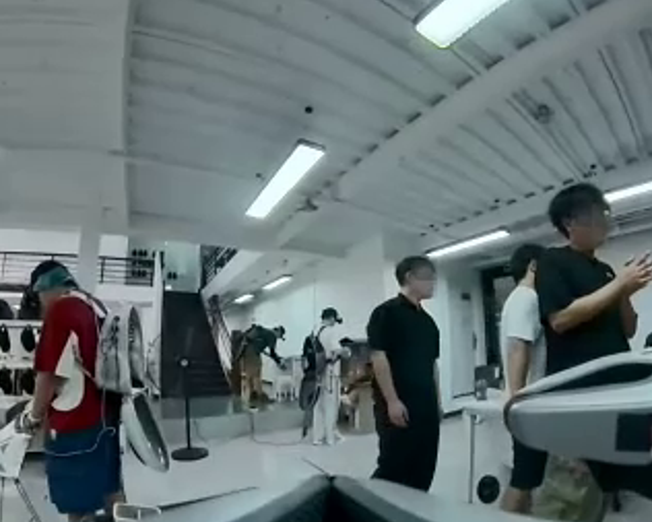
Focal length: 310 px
**Question:** Looking at this photo, what's the depth of the surface at (50, 203)?
**Answer:** Approximately 3.05 m

**Question:** The surface at (131, 492) — depth?
**Answer:** Approximately 1.79 m

**Question:** What is the range offset of the surface at (368, 467) behind the surface at (415, 102)?
**Answer:** Approximately 0.40 m

**Question:** Using depth, how far is the surface at (368, 467) from the surface at (50, 203)?
**Answer:** Approximately 4.67 m

**Question:** Checking: how far is the surface at (56, 438) from the surface at (473, 337)?
**Answer:** Approximately 5.40 m

**Question:** How far from the camera would you say the surface at (473, 337) is?
**Answer:** Approximately 4.85 m

**Question:** How much deeper does the surface at (265, 110) sit in the image than the surface at (56, 438)?
**Answer:** Approximately 1.31 m

